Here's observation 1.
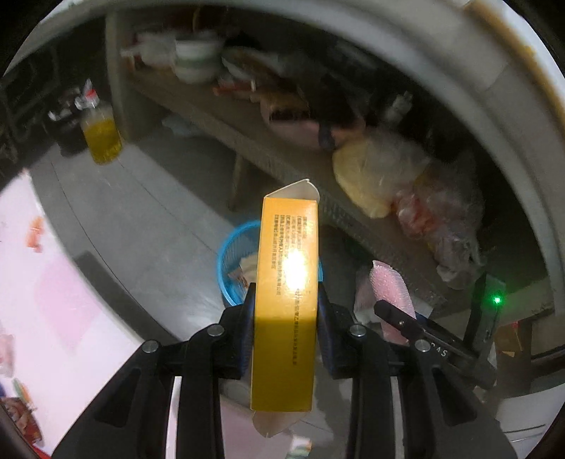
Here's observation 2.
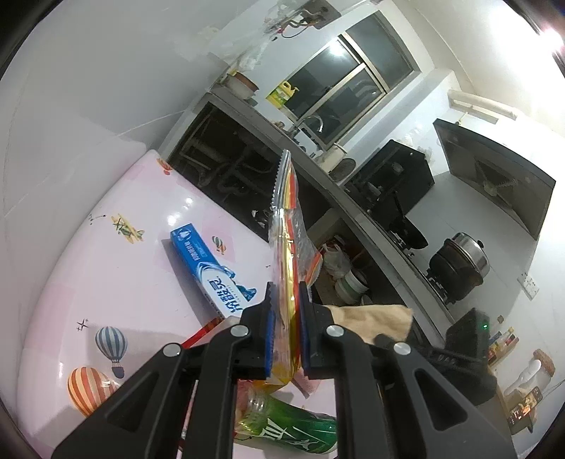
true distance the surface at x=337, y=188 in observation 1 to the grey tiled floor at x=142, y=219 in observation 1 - 623 millimeters
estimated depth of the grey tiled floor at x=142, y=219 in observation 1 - 624 millimeters
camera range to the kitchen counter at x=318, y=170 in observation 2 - 1282 millimeters
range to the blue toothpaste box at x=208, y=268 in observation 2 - 335 millimeters
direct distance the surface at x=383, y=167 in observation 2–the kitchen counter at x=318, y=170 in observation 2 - 587 millimeters
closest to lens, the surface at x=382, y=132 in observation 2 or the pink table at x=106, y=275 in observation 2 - The pink table at x=106, y=275 in observation 2
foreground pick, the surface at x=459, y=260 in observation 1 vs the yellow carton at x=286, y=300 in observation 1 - The yellow carton at x=286, y=300 in observation 1
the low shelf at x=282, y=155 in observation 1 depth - 453 millimeters
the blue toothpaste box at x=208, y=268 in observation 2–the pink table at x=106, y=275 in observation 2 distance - 167 millimeters
